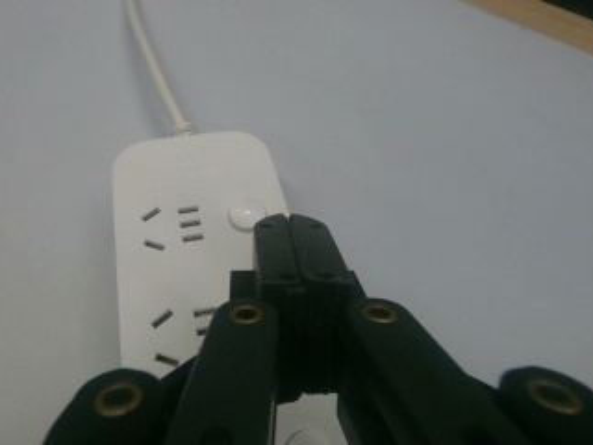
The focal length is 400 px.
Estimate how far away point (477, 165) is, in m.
0.221
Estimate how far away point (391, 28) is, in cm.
28.3
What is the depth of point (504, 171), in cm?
22.1
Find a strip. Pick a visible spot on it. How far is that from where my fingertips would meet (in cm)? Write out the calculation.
Where the fingertips would meet: pixel (274, 245), depth ≈ 11.2 cm
Strip: pixel (169, 269), depth ≈ 14.0 cm
Forward = object depth - fingertip depth = 14.0 - 11.2 = 2.8 cm
Right of the fingertips ≈ -3.4 cm
Down from the fingertips ≈ 1.0 cm
Straight-line distance = √(forward² + right² + down²) = √(2.8² + (-3.4)² + 1.0²) = 4.5 cm
